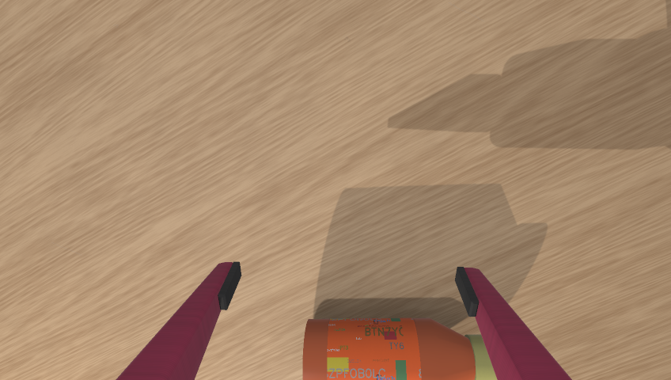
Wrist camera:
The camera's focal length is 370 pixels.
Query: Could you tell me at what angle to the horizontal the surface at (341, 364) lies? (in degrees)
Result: 34°
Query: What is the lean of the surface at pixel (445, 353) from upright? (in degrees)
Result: 36°
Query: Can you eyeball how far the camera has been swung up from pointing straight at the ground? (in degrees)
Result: 17°
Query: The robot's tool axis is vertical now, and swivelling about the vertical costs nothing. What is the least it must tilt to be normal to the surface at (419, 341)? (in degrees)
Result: 64°
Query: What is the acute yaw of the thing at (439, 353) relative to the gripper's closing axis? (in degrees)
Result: 3°
